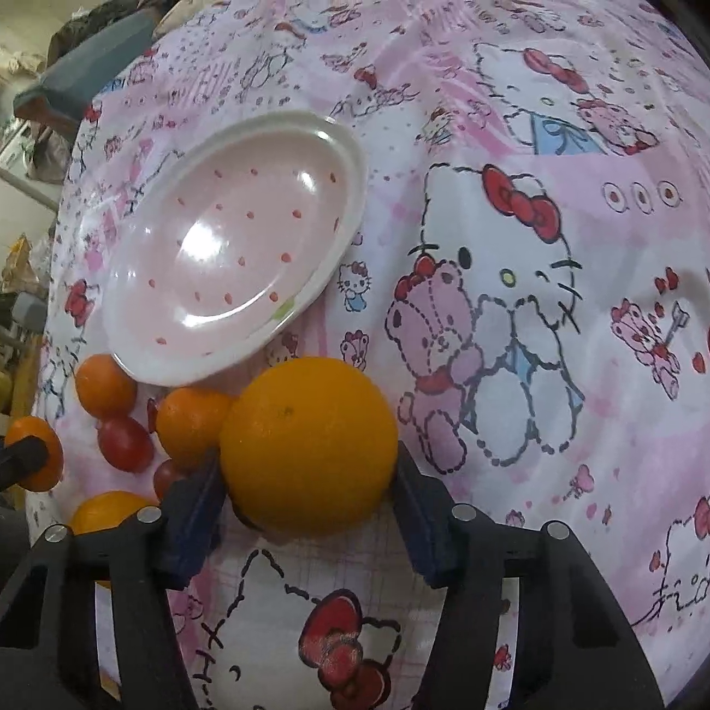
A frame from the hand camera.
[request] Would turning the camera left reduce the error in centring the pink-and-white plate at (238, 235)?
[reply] Yes
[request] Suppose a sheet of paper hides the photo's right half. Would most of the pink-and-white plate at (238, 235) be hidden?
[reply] No
